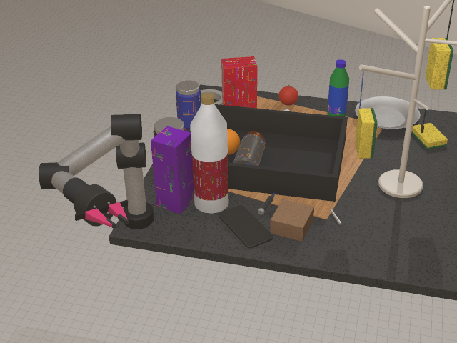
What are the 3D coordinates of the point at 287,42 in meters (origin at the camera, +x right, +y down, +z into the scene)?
(0.364, -0.796, 4.411)

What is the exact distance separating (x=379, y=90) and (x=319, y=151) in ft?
6.57

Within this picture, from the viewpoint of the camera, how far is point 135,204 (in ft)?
5.64

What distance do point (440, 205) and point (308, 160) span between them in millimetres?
377

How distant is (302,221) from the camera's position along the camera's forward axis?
169.6cm

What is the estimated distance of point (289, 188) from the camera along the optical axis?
1833mm

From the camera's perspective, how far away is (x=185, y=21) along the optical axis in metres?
4.70

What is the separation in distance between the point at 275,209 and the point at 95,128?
2.00 metres

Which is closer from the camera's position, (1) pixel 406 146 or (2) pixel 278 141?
(1) pixel 406 146

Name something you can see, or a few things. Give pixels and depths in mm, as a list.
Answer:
- box (292, 220): 1699 mm
- jar (250, 149): 1903 mm

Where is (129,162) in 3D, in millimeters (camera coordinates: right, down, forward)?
(-227, -21, 1642)

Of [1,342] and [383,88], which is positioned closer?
[1,342]

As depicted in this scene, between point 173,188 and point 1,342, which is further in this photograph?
point 1,342

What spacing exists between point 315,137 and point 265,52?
2.32 m

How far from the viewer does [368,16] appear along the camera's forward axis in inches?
176.42

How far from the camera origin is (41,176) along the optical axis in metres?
1.55

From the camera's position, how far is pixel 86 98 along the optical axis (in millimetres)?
3876

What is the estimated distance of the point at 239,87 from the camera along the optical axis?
2087 millimetres
